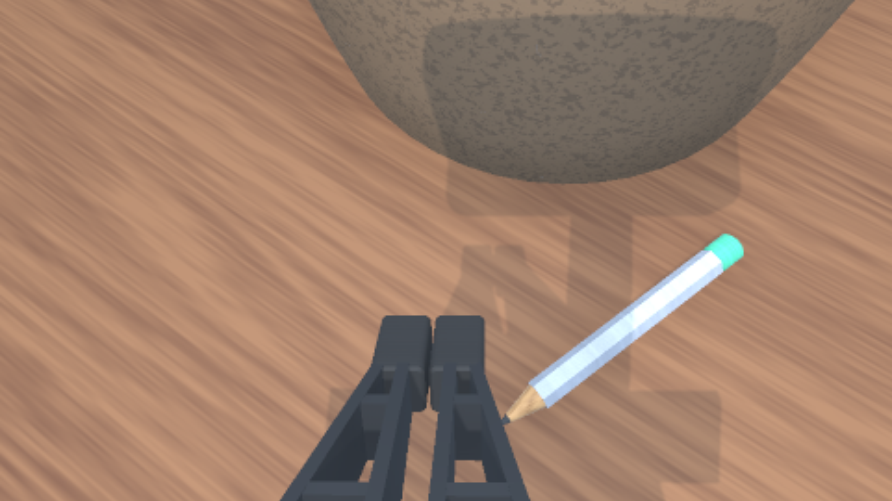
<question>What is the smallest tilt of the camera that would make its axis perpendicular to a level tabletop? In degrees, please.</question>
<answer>23</answer>
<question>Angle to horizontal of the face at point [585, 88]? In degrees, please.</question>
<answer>85</answer>
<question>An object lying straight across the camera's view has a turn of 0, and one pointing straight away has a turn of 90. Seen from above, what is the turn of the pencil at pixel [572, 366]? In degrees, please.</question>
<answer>35</answer>
